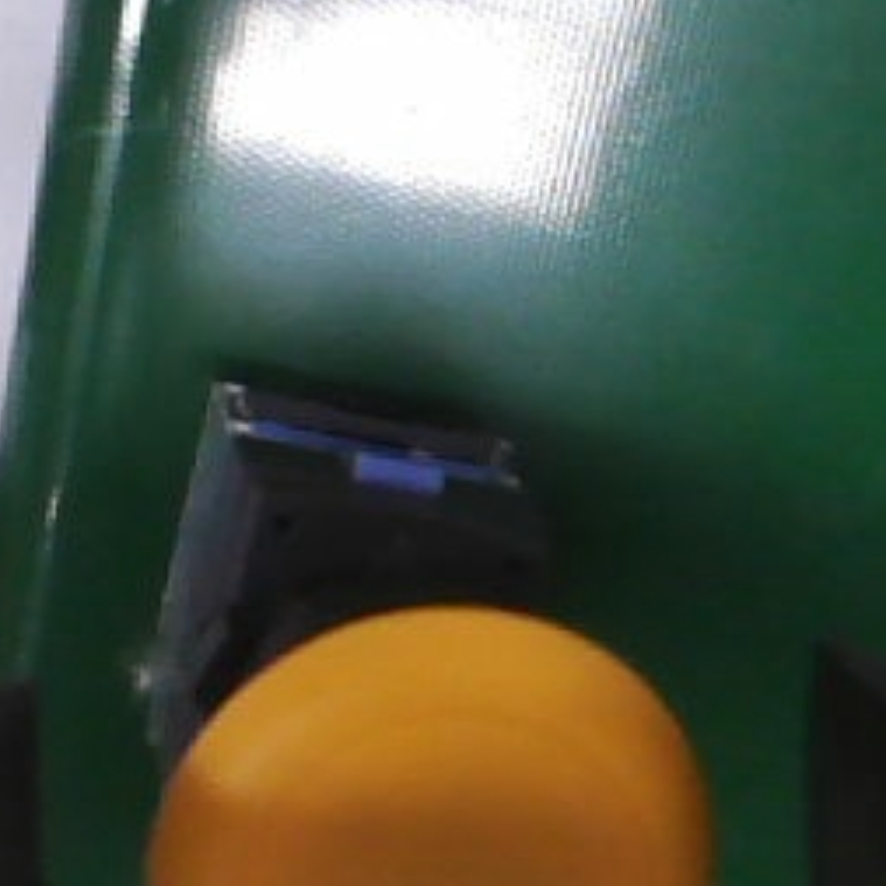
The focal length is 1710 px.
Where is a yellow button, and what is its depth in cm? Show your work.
Pixel: (435, 835)
Edge pixels: (148, 870), (709, 870)
Span in the image = 709 - 148 = 561 px
Actual span ≈ 4.1 cm
Depth = focal length · actual span / span in the image = 1710 · 4.1 / 561 = 12.5 cm
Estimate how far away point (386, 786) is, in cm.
12.1
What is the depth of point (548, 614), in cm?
19.3
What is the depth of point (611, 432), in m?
0.188
